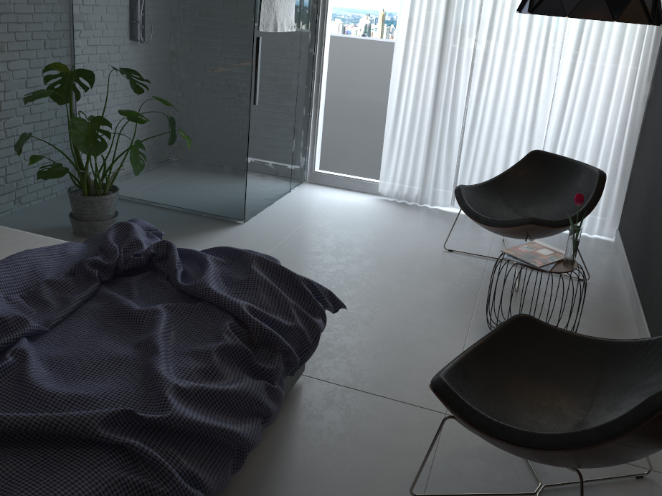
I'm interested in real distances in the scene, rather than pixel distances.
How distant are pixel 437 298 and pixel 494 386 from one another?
1.32 metres

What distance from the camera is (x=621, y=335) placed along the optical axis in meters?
3.37

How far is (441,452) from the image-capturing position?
2.41m

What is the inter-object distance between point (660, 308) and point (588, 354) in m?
0.98

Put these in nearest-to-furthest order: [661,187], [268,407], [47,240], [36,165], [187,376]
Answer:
1. [187,376]
2. [268,407]
3. [47,240]
4. [661,187]
5. [36,165]

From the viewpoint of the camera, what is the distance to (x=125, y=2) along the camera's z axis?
4138 millimetres

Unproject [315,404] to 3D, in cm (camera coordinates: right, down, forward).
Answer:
(-6, 62, 261)

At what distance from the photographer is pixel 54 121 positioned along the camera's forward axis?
174 inches

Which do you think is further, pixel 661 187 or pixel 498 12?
pixel 498 12

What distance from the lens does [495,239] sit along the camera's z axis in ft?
14.9

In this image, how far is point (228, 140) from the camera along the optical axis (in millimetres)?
4237

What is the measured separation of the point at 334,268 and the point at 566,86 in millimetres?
2188

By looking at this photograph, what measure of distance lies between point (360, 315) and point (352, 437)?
0.96 meters

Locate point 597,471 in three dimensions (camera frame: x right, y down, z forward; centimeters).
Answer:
(97, 81, 239)

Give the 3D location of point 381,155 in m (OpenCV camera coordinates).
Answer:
(0.42, -0.77, 5.24)

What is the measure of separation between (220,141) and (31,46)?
1.36 m

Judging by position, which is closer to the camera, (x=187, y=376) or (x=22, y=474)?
(x=22, y=474)

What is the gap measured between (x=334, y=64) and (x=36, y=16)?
7.32 ft

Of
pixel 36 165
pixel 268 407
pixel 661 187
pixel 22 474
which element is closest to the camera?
pixel 22 474

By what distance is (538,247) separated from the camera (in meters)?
3.20

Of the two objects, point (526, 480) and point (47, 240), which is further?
point (47, 240)

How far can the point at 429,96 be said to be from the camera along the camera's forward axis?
15.9 ft

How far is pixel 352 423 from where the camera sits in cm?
252
